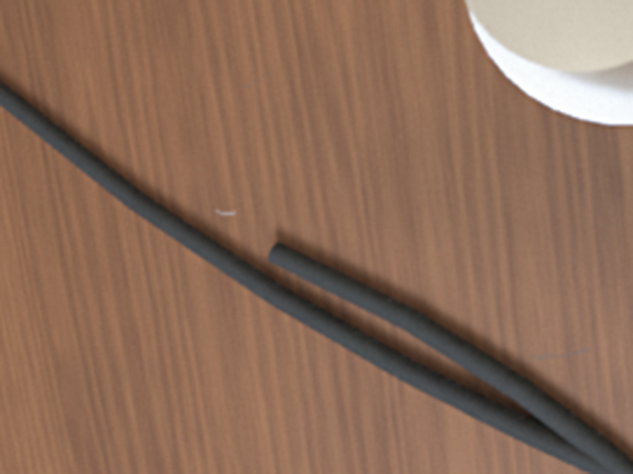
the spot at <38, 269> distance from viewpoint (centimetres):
32.2
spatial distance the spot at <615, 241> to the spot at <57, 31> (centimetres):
18.1
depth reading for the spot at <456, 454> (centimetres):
26.4
